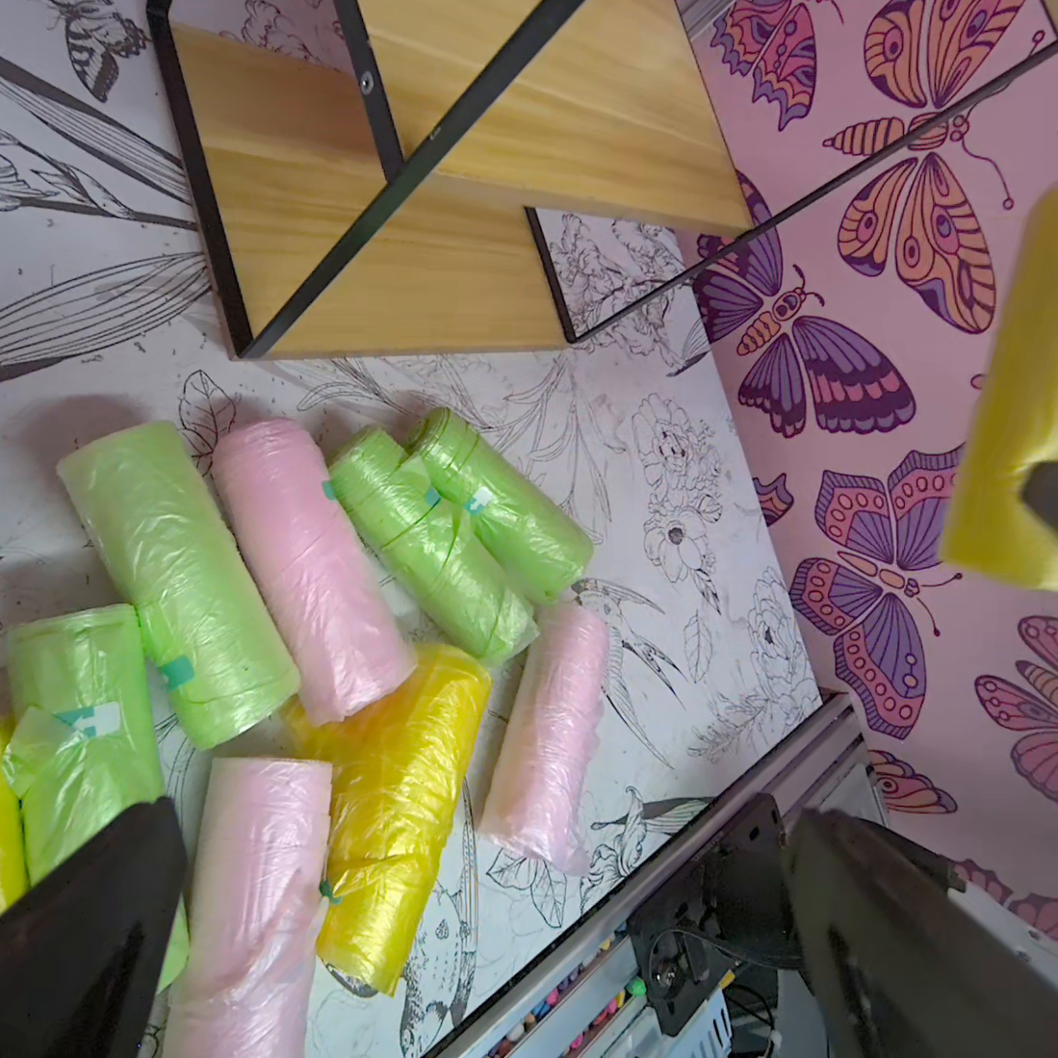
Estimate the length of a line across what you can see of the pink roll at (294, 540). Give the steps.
Real size ≈ 13.6 cm
Endpoints: (243, 427), (369, 703)
Size in the image = √((369 − 243)² + (703 − 427)²) = 303 px
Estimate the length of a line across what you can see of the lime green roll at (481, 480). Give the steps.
Real size ≈ 13.7 cm
Endpoints: (425, 417), (573, 583)
Size in the image = √((573 − 425)² + (583 − 417)²) = 222 px
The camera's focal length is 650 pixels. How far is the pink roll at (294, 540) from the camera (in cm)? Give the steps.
Depth = focal length × real size / size in the image = 650 × 13.6 / 303 = 29.2 cm
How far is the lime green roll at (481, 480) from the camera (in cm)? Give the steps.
Depth = focal length × real size / size in the image = 650 × 13.7 / 222 = 40.1 cm
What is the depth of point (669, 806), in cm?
47.7
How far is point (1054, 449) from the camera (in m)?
0.244
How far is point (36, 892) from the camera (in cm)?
7.4
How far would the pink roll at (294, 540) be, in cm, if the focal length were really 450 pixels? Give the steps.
Depth = focal length × real size / size in the image = 450 × 13.6 / 303 = 20.2 cm
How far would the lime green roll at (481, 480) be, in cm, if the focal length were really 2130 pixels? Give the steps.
Depth = focal length × real size / size in the image = 2130 × 13.7 / 222 = 131.4 cm
